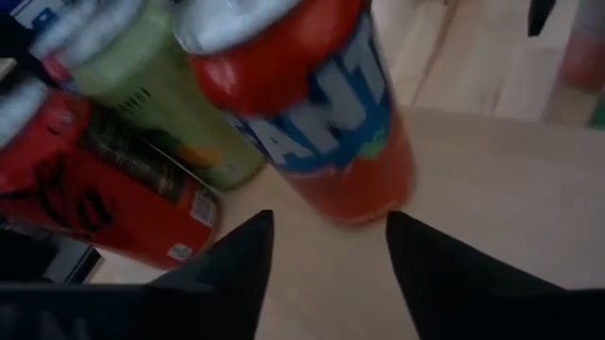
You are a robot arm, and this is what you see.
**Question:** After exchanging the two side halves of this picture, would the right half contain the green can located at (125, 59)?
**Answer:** yes

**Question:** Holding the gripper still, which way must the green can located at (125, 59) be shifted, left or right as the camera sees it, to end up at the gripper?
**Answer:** right

